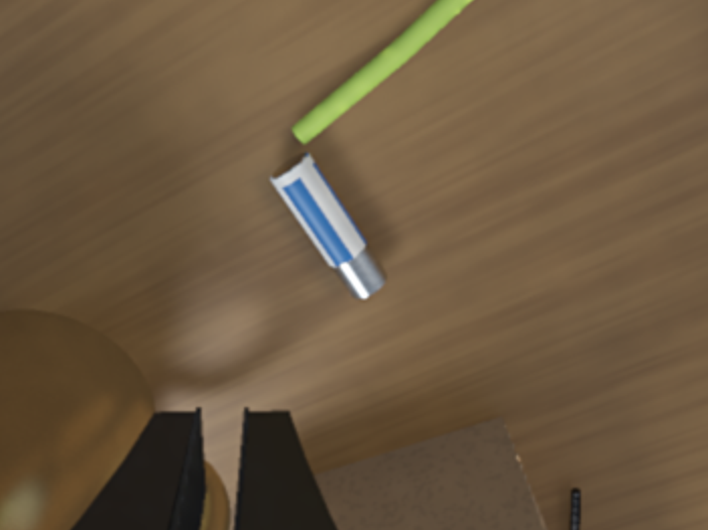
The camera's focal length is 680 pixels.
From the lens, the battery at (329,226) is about 0.218 m away.
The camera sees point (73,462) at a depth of 0.195 m.
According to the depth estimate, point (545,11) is 0.208 m from the camera.
